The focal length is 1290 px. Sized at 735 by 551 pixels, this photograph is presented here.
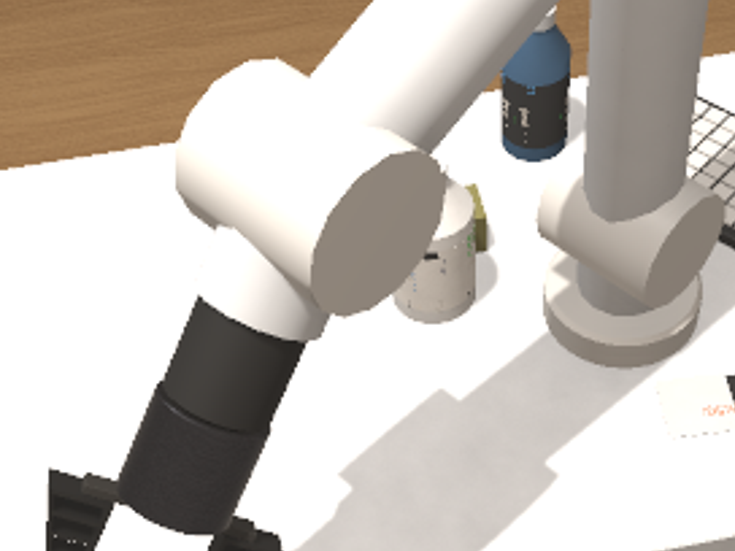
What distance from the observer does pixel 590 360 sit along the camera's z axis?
98.0 centimetres

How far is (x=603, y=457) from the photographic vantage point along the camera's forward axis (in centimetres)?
92.6

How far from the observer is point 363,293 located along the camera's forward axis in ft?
2.16

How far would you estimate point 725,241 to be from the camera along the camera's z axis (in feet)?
3.45

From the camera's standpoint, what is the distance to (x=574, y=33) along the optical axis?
2696 millimetres

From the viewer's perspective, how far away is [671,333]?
0.96 metres
